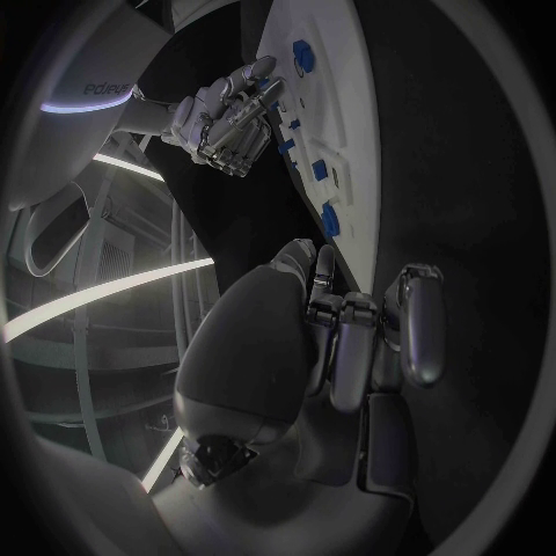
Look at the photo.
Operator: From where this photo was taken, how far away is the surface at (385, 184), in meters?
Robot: Its depth is about 0.113 m.
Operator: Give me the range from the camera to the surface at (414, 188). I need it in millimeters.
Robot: Approximately 81 mm.
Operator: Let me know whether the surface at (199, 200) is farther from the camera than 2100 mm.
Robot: No
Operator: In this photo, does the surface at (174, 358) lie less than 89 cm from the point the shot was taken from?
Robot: No
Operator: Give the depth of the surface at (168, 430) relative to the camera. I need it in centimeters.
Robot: Somewhere near 136.3 cm.
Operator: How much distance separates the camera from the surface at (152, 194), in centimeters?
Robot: I'd estimate 233.8 cm.
